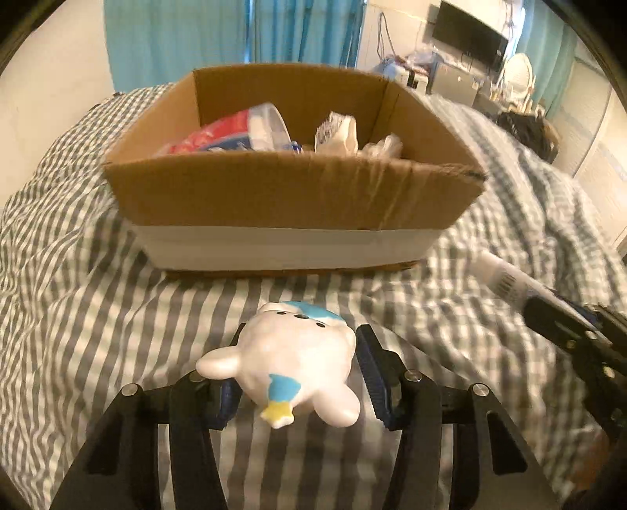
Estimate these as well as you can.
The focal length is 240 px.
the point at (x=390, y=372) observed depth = 0.084 meters
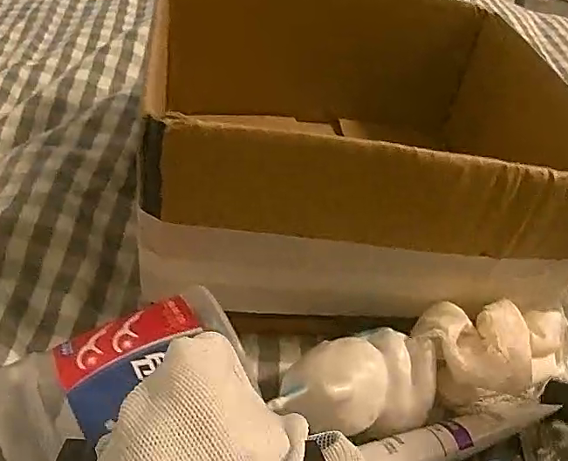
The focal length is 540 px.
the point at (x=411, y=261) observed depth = 0.206 meters
